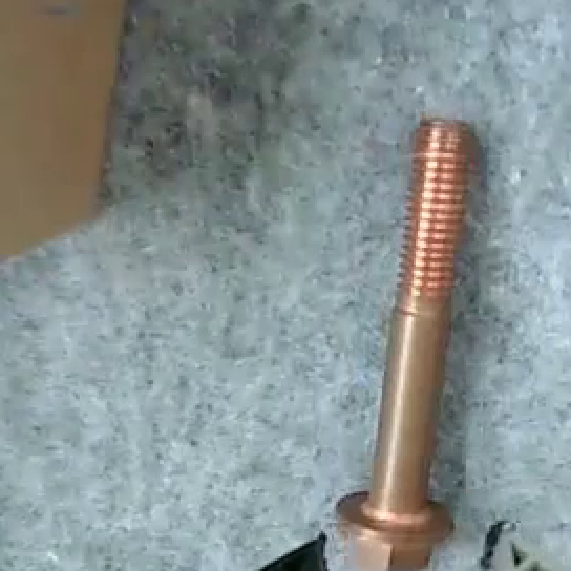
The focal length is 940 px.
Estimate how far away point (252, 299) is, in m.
0.163
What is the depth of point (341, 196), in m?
0.154
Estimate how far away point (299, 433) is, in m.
0.172
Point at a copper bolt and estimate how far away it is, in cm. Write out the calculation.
Pixel: (393, 525)
Endpoints: (392, 569), (419, 129)
Size in the image = √((419 - 392)² + (569 - 129)²) = 441 px
Real size ≈ 7.2 cm
Distance from the camera = focal length × real size / size in the image = 940 × 7.2 / 441 = 15.3 cm
